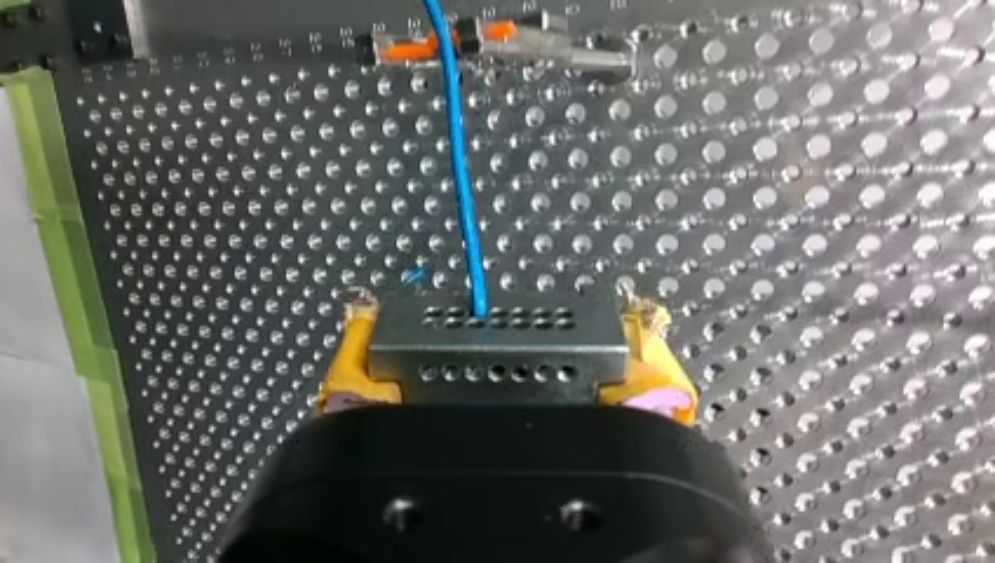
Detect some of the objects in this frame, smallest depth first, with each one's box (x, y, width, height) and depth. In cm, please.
- orange and gray connector: [317, 291, 382, 136], 11.9 cm
- green tape strip: [0, 70, 155, 493], 50.1 cm

